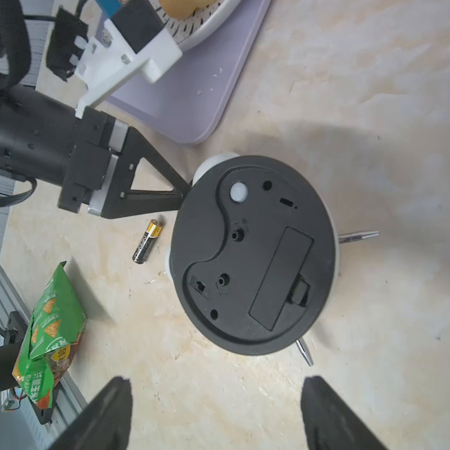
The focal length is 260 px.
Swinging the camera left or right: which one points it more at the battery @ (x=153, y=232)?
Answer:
Left
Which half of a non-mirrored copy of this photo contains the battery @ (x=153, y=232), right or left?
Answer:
Left
